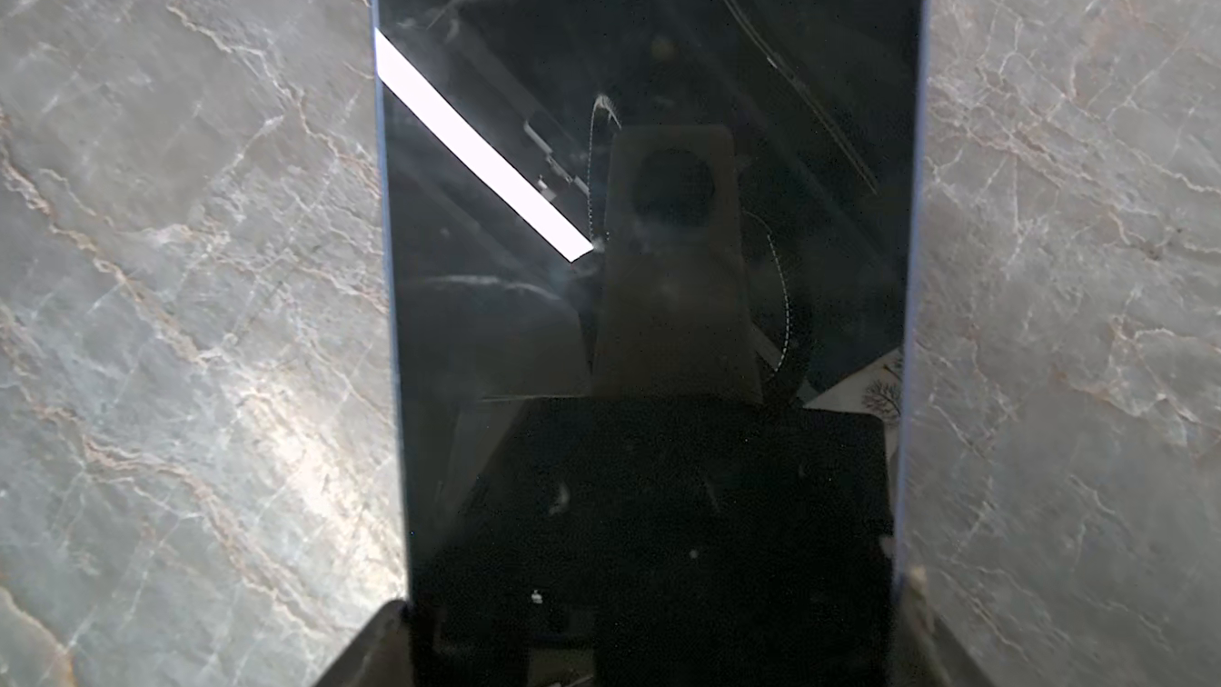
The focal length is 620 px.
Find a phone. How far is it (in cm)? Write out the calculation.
Location: (649, 27)
Edge pixels: (395, 357), (901, 348)
Size in pixels = sqrt((901 - 395)**2 + (357 - 348)**2) = 506 px
Physical size ~ 6.8 cm
Depth = focal length * physical size / size in pixels = 620 * 6.8 / 506 = 8.3 cm
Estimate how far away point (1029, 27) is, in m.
0.177
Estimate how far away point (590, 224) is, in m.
0.081
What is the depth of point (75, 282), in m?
0.154
